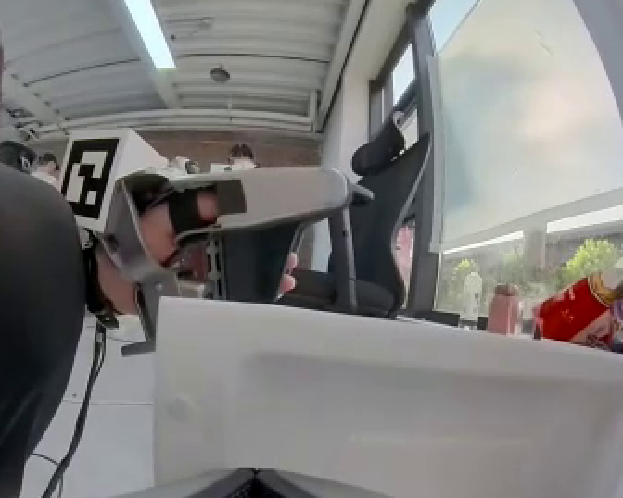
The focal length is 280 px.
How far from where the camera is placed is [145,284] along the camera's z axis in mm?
164

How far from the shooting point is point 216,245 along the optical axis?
7.21 inches

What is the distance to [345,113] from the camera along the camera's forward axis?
2.641 meters

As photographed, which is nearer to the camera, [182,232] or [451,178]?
[182,232]

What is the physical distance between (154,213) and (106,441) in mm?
737

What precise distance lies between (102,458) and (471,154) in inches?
71.45

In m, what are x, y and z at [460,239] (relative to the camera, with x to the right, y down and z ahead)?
(0.711, -0.070, 1.336)

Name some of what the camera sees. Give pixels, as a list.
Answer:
- cabinet door (397, 404)

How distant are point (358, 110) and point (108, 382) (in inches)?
111.93

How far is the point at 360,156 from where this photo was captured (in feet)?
4.319

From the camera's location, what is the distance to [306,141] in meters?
3.705

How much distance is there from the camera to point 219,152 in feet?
11.562

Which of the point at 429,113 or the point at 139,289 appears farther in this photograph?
the point at 429,113

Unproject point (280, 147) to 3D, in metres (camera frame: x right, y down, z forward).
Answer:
(-0.358, -1.300, 3.641)

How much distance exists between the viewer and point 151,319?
17.1 centimetres

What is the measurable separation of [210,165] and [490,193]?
314.1 centimetres

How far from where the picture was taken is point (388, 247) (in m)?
0.901

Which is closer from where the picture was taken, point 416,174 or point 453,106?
point 416,174
